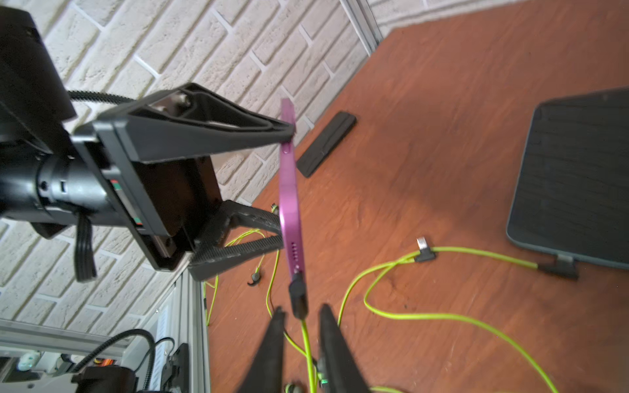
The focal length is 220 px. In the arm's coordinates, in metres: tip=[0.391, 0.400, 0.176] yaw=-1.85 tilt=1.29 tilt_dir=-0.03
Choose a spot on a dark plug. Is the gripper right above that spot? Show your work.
Dark plug: pixel (297, 296)
Where the gripper would land: (425, 362)
Offset right in the picture ≈ 0.000 m
Offset up in the picture ≈ 0.008 m
Picture right, in the arm's axes = (cos(yaw), sin(yaw)) = (cos(-1.85), sin(-1.85)) = (-0.276, -0.961)
Picture up, in the arm's axes = (-sin(yaw), cos(yaw)) = (0.961, -0.276)
Move = offset right × picture right + offset up × picture up = 0.000 × (-0.276, -0.961) + 0.008 × (0.961, -0.276) = (0.008, -0.002) m
New position = tip + move = (0.391, 0.400) + (0.008, -0.002) = (0.399, 0.398) m
Length of the move = √(0.008² + (-0.002)²) = 0.008 m
Lined up (within 0.02 m)? 0.008 < 0.02, so yes
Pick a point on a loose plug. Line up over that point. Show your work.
Loose plug: pixel (423, 251)
Where the gripper would land: (425, 362)
Offset right in the picture ≈ 0.030 m
Offset up in the picture ≈ 0.081 m
Picture right, in the arm's axes = (cos(yaw), sin(yaw)) = (cos(-1.85), sin(-1.85)) = (-0.276, -0.961)
Picture up, in the arm's axes = (-sin(yaw), cos(yaw)) = (0.961, -0.276)
Move = offset right × picture right + offset up × picture up = 0.030 × (-0.276, -0.961) + 0.081 × (0.961, -0.276) = (0.070, -0.051) m
New position = tip + move = (0.391, 0.400) + (0.070, -0.051) = (0.461, 0.349) m
Length of the move = √(0.070² + (-0.051)²) = 0.087 m
Lined up before the move (within 0.02 m)? 0.087 ≥ 0.02, so no
